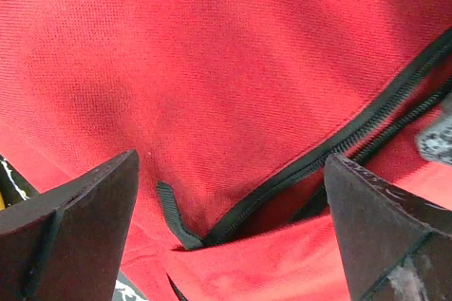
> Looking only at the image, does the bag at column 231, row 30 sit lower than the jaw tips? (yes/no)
No
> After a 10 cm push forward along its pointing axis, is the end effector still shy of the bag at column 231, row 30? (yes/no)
No
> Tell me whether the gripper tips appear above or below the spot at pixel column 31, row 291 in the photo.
Above
